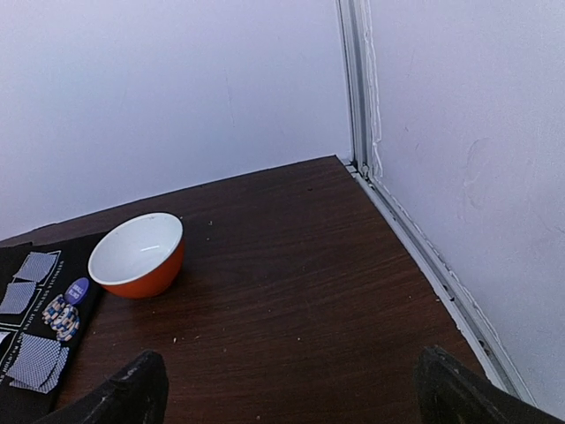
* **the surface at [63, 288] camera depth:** 31.8 centimetres.
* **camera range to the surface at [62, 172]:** 46.0 centimetres.
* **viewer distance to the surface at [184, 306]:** 28.5 centimetres.
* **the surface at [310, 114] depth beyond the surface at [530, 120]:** 33.0 centimetres.
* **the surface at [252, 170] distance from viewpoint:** 52.1 centimetres.
